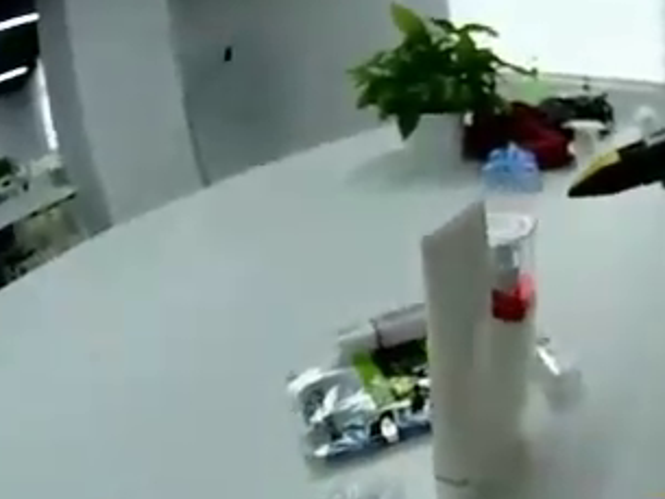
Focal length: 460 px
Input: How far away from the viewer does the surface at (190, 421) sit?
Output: Roughly 368 millimetres.
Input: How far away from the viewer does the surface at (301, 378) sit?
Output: Roughly 400 millimetres.
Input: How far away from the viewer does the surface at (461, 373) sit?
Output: Roughly 198 millimetres.
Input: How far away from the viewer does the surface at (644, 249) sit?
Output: Roughly 529 millimetres.
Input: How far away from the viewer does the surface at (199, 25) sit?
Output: Roughly 3067 millimetres.
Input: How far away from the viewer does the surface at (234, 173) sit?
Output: Roughly 3431 millimetres.
